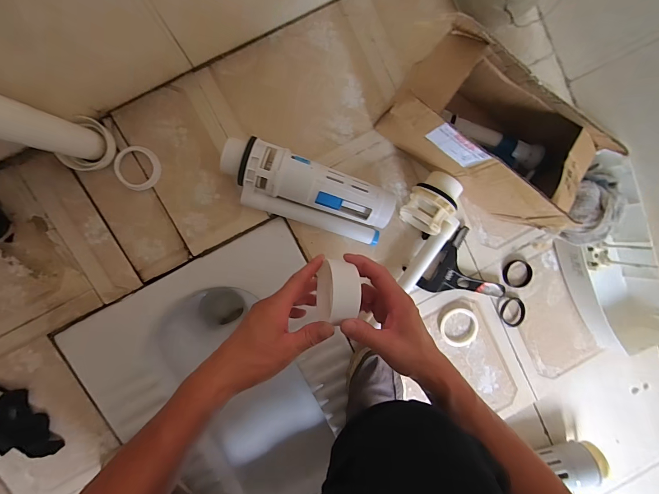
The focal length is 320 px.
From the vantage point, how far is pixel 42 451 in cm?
53.9

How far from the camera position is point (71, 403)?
0.55 meters

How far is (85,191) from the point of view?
52.0cm

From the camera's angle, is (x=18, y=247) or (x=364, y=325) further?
(x=18, y=247)

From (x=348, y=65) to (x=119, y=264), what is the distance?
0.52 meters

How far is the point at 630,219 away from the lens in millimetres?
587

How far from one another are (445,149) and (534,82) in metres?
0.14

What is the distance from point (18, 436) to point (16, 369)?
0.386 ft

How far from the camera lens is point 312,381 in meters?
0.61

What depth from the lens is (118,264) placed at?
0.54 metres

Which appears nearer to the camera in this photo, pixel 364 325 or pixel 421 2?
pixel 364 325

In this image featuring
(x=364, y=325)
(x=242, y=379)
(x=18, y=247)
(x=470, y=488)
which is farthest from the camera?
(x=18, y=247)

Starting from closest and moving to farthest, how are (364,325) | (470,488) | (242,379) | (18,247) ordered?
1. (470,488)
2. (242,379)
3. (364,325)
4. (18,247)

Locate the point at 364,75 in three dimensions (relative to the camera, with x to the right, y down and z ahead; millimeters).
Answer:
(61, -298, 561)

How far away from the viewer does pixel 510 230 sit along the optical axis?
621 mm

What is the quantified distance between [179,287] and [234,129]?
0.966ft

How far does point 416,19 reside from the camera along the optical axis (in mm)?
555

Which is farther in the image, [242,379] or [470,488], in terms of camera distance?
[242,379]

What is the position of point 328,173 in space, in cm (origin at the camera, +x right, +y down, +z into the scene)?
(-0.2, -11.7, 51.1)

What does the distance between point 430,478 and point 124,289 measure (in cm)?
53.2

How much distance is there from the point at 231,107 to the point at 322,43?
0.19 metres

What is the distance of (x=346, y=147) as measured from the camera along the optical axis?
0.57 m

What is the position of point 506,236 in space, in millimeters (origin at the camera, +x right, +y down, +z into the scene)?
(337, -20, 622)
